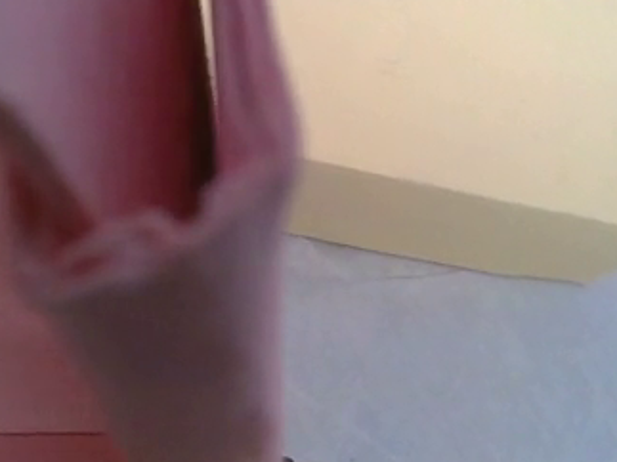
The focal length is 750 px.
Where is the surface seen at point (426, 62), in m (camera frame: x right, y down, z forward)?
(0.028, -0.041, 0.183)

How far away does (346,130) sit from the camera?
169 millimetres

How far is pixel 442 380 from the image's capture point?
20.8 centimetres

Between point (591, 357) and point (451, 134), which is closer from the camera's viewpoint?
point (451, 134)

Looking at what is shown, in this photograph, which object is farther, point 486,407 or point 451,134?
point 486,407

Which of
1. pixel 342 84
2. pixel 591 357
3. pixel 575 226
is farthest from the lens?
pixel 591 357

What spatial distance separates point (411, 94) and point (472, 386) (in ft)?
0.277

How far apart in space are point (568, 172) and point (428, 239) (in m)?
0.038

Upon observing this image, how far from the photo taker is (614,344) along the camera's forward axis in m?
0.234

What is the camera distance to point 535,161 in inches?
7.37

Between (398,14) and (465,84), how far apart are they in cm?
2.4

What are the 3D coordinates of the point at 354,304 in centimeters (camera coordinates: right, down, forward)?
(1.2, 2.0, 20.5)

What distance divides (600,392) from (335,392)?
85 mm

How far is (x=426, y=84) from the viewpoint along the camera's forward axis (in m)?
0.181

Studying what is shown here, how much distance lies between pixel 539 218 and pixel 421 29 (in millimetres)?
55

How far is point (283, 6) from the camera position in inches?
6.66

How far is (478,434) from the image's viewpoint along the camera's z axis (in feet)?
0.683

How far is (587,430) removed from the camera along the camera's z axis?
0.222m

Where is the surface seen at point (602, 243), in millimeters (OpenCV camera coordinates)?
(76, 3, 203)

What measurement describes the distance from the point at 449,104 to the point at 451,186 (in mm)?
21

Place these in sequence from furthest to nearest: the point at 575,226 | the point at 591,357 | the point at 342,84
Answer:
the point at 591,357, the point at 575,226, the point at 342,84

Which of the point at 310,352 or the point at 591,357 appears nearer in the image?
the point at 310,352

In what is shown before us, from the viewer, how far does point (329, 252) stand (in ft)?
0.676
